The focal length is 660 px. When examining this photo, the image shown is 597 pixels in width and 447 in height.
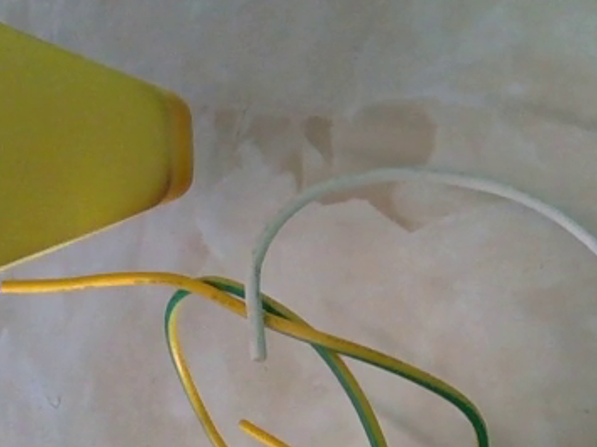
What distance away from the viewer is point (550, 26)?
0.130 metres

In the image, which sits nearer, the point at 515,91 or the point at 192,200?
the point at 515,91

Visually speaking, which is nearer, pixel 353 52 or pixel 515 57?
pixel 515 57

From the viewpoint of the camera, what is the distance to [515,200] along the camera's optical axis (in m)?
0.125

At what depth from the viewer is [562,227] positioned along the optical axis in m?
0.117

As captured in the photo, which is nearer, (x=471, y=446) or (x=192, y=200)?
(x=471, y=446)

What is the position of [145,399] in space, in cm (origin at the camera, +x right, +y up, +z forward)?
(-4.1, -4.8, 18.3)

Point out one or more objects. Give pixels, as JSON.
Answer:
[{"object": "yellow-green cable", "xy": [372, 424]}]

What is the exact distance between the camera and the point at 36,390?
8.65 inches

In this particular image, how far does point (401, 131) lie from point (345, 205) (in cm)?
2.1

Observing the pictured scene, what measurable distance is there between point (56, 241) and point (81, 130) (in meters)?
0.013

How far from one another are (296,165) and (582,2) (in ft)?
0.245

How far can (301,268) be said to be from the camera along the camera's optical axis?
15.7 centimetres

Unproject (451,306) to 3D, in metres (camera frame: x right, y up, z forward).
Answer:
(0.030, -0.016, 0.128)

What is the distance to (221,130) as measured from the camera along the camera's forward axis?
0.192m

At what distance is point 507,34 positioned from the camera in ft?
0.448

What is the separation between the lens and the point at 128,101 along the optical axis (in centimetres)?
8.5

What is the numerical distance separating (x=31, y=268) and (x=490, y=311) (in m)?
0.176
